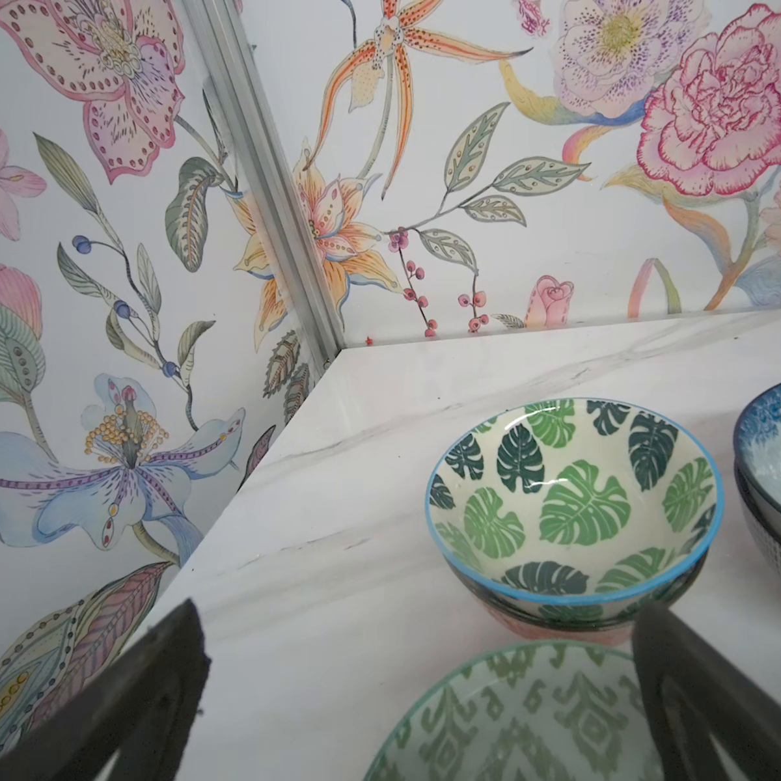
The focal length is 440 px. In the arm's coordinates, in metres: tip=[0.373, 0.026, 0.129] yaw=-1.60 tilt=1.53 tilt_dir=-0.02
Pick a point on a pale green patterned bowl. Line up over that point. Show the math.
Pale green patterned bowl: at (518, 717)
Where the gripper would land: (456, 739)
Gap right in the picture: about 0.017 m
Gap up in the picture: about 0.005 m
Picture right, in the arm's axes = (cos(yaw), sin(yaw)) = (cos(-1.60), sin(-1.60)) = (-0.029, -1.000)
Picture up, in the arm's axes = (-sin(yaw), cos(yaw)) = (1.000, -0.029)
Move = gap right * picture right + gap up * picture up = 0.017 * (-0.029, -1.000) + 0.005 * (1.000, -0.029) = (0.005, -0.017) m
New position = tip + move = (0.373, 0.026) + (0.005, -0.017) = (0.378, 0.009) m
Length of the move = sqrt(0.005^2 + (-0.017)^2) = 0.018 m
Lined up before moving (within 0.02 m)? 0.018 < 0.02, so yes
